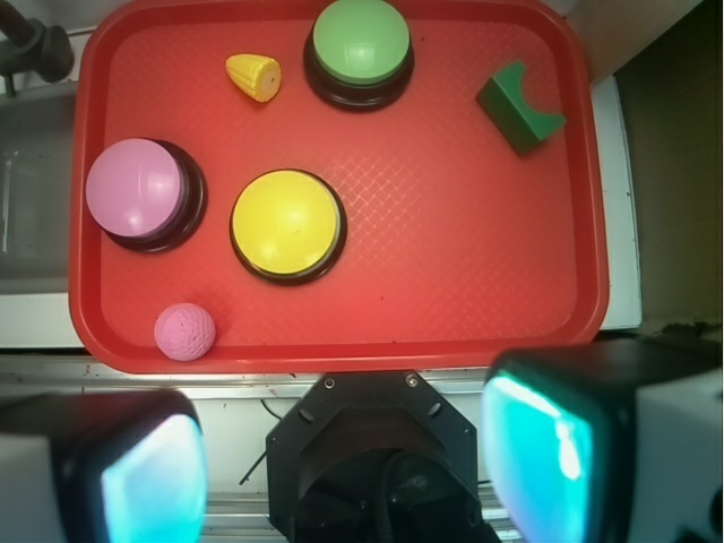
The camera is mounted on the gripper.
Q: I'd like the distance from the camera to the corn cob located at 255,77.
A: 26.8 centimetres.
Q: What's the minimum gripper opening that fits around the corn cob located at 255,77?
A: 3.9 centimetres.
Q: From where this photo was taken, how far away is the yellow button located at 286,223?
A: 25.4 centimetres.
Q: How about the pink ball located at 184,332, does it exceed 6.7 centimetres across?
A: No.
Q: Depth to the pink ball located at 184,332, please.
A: 24.9 centimetres.
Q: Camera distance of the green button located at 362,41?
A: 26.3 centimetres.
